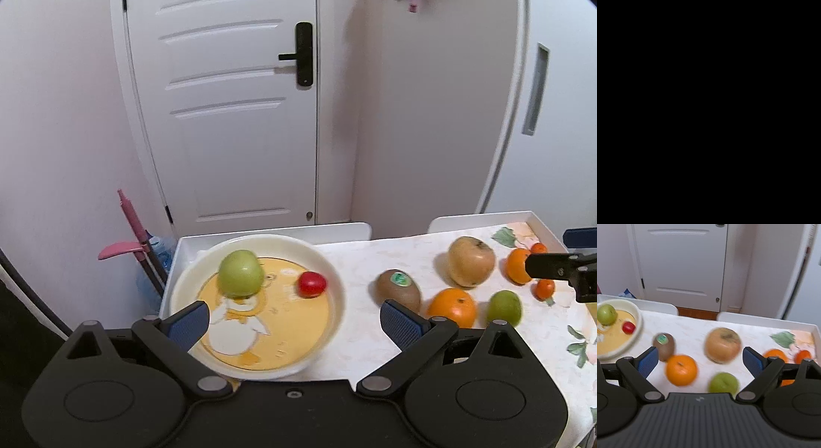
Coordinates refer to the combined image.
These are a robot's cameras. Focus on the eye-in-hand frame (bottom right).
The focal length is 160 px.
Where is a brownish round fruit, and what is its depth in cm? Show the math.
Location: (723, 344)
Opposite edges: (705, 338), (739, 353)
Size in pixels = sqrt((739 - 705)^2 + (353 - 338)^2) = 37 px
Real size ≈ 7.1 cm
Depth = focal length * real size / size in pixels = 160 * 7.1 / 37 = 30.7 cm
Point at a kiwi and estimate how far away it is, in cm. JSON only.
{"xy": [664, 343], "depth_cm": 31.3}
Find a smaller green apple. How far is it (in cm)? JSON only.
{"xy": [724, 383], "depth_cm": 23.9}
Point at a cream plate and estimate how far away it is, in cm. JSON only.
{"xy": [639, 317], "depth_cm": 37.2}
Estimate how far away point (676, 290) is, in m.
1.473
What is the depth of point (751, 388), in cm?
6.2
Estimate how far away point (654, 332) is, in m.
0.380
